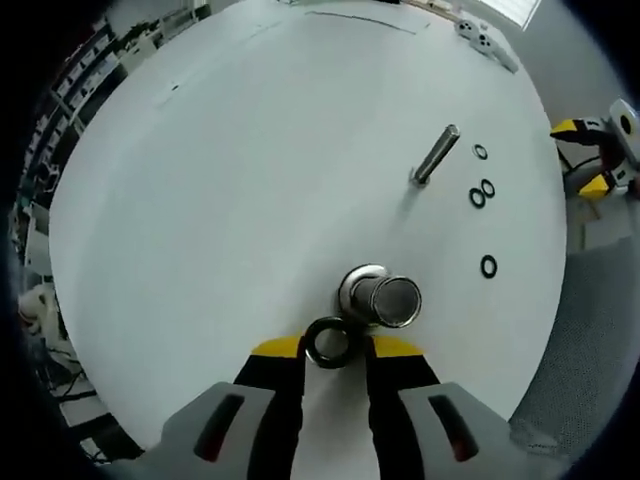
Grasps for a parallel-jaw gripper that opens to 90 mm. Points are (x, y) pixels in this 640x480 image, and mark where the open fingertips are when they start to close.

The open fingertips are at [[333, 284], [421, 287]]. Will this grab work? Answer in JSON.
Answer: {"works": true}

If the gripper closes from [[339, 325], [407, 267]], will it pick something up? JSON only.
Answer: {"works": true}

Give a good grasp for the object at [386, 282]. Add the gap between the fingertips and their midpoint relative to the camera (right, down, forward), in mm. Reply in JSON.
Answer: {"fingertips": [[323, 309], [427, 285]], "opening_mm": 53, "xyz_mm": [23, 26, 96]}

